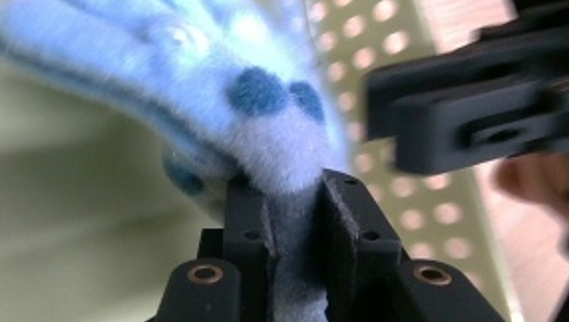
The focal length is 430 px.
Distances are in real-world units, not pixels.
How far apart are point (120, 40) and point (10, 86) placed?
86 mm

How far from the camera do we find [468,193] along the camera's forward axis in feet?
0.581

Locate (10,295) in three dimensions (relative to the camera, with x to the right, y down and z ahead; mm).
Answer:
(-85, 42, 126)

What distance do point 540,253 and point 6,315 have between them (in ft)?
1.649

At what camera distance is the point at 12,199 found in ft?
0.435

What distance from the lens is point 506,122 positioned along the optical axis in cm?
13.0

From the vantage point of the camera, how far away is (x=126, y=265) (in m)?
0.155

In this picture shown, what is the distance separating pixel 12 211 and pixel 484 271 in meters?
0.175

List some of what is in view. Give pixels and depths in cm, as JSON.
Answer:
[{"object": "plush", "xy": [211, 90], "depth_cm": 8.3}]

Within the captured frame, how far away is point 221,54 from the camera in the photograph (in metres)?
0.086

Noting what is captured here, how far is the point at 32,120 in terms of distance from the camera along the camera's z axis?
0.467 feet

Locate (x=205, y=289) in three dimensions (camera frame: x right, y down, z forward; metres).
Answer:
(-0.011, 0.018, 0.059)

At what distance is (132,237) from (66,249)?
24 mm

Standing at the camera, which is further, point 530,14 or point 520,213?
point 520,213

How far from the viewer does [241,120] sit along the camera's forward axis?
0.083 meters

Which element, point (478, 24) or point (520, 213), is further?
point (478, 24)

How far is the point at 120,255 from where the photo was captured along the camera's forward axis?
15.4 centimetres

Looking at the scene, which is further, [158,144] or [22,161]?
[158,144]
